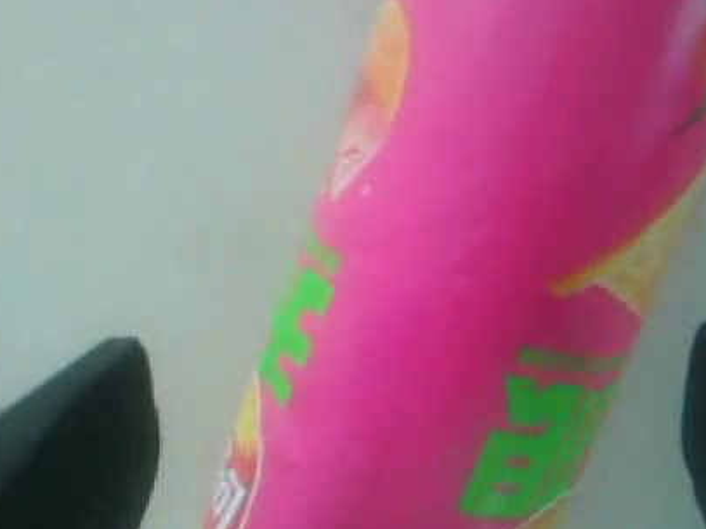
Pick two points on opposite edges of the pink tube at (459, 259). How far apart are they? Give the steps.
True span ≈ 5.3 cm
Edges: (319, 201), (639, 335)
Span in the image = √((639 - 319)² + (335 - 201)²) = 347 px
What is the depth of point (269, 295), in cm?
19.3
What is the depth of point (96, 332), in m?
0.202
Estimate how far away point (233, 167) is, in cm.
19.1
